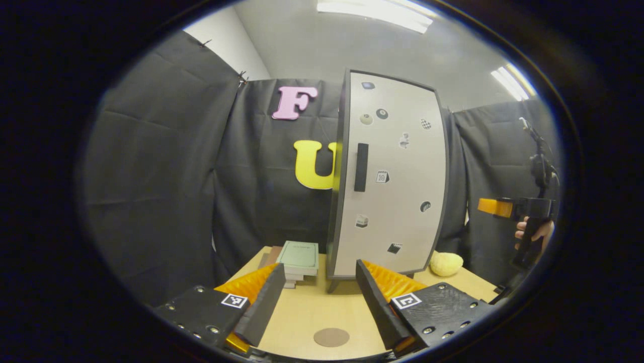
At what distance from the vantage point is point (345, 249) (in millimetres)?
448

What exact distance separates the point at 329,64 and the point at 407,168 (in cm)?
223.0

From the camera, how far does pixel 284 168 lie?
36.69 inches

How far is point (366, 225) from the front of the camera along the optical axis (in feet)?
1.461

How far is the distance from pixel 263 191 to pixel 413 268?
890 mm

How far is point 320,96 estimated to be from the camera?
990 millimetres

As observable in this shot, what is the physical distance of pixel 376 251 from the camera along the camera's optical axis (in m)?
0.448

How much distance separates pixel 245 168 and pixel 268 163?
14.9 cm

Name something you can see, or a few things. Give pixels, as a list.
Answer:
- yellow sponge (446, 263)
- round brown coaster (330, 337)
- wooden table (312, 315)

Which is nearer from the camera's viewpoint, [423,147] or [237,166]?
[423,147]

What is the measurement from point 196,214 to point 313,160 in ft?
2.551

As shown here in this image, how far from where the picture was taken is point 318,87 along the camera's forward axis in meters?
0.999

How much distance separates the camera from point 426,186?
17.38 inches

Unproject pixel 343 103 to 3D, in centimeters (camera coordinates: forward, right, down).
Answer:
(47.3, 7.5, -30.4)

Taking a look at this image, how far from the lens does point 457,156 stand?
0.868m

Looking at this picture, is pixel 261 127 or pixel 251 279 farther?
pixel 261 127

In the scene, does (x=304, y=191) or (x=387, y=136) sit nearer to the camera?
(x=387, y=136)

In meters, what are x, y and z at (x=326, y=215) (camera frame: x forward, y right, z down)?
(0.923, 0.028, 0.211)
